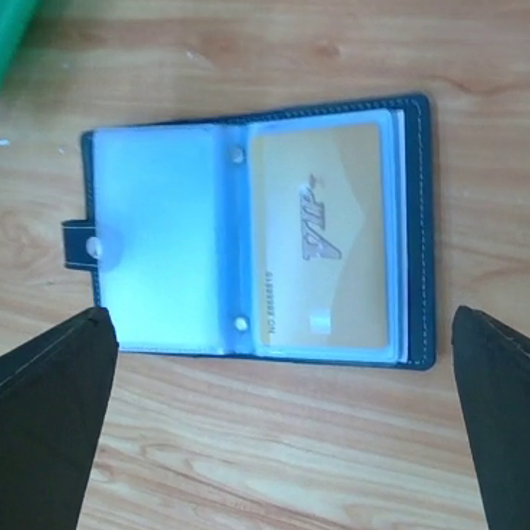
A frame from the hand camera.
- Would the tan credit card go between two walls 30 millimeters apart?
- No
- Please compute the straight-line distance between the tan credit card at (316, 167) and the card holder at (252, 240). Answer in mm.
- 40 millimeters or so.
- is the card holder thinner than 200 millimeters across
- Yes
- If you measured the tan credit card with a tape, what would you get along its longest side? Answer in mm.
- Around 85 millimeters long.
